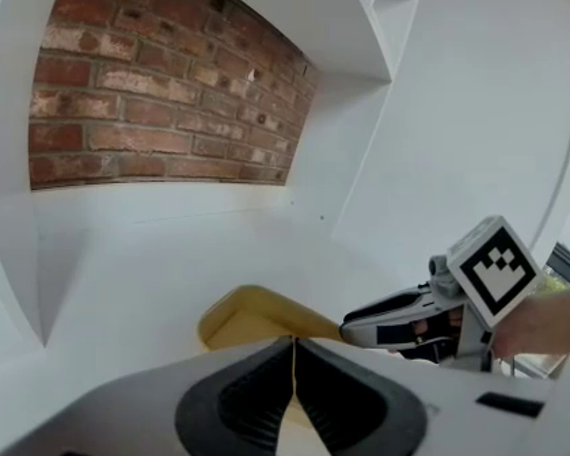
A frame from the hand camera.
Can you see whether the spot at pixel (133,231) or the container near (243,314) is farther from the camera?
the spot at pixel (133,231)
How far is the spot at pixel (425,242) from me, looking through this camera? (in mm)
roughly 515 mm
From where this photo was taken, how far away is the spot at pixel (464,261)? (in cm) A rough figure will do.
roughly 13 cm
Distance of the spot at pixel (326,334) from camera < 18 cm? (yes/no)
no
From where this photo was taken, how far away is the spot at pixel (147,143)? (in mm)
roughly 392 mm
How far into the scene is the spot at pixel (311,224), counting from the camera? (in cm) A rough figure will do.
roughly 69 cm
